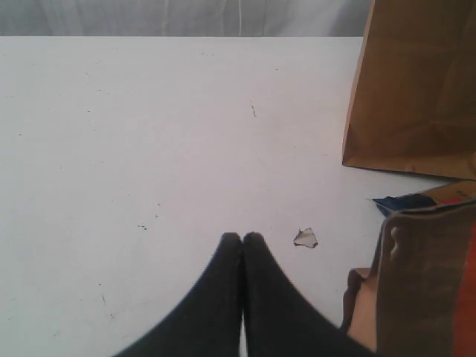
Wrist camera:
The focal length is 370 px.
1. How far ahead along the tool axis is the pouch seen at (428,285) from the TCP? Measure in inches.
0.6 in.
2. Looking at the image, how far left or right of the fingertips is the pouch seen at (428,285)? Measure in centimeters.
Right by 7.2 cm.
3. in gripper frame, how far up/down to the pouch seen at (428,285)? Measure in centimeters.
Down by 2.3 cm.
